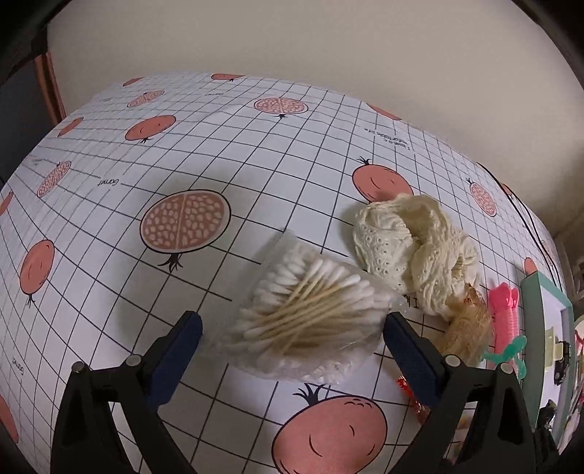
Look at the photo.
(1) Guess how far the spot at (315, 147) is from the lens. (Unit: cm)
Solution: roughly 21.4 cm
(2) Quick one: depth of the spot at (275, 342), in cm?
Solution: roughly 11.3 cm
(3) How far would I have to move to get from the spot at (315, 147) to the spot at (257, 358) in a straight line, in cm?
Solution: roughly 20.0 cm
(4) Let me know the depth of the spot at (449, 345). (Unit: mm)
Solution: roughly 101 mm
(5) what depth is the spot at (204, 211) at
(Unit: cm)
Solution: roughly 15.8 cm
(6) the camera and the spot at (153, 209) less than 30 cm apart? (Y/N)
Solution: Y
